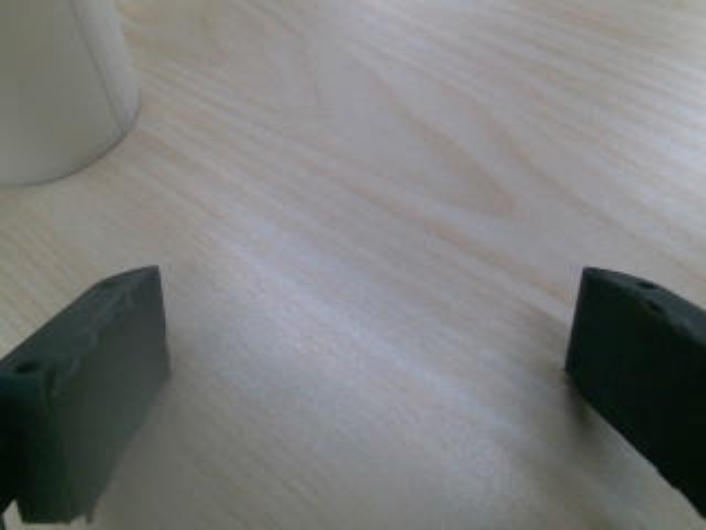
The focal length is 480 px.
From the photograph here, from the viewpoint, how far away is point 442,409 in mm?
99

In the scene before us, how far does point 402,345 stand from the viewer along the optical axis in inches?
4.15

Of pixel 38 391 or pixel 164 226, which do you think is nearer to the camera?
pixel 38 391

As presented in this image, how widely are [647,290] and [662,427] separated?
21 millimetres

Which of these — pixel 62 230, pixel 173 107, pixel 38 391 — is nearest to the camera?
pixel 38 391

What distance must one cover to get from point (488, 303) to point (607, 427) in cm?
3.4

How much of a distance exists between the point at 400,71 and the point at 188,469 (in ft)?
0.399

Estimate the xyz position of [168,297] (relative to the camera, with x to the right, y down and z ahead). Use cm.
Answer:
(-4.2, 0.7, 10.8)

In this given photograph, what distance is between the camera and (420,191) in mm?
125

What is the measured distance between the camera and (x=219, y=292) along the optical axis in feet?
0.357

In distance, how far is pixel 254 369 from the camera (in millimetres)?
101

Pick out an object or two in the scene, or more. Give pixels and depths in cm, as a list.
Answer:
- cup (1, 91): 9.7 cm

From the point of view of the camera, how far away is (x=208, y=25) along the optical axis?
0.153 m

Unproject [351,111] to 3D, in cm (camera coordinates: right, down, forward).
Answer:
(0.0, -4.4, 13.8)

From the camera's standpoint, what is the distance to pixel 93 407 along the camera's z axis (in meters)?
0.063

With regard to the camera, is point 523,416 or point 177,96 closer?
point 523,416

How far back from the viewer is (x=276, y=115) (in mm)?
135
